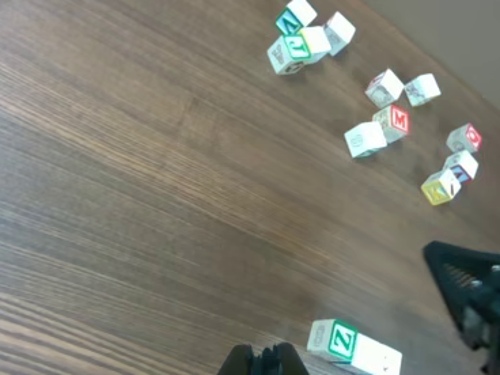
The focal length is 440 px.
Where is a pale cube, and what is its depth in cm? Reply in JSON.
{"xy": [366, 137], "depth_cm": 47.6}
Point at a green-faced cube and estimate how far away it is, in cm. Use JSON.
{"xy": [296, 16], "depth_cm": 47.1}
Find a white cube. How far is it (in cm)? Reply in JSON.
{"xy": [383, 90], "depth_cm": 52.0}
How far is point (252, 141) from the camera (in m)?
0.429
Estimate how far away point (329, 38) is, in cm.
50.0
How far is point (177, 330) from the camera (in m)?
0.343
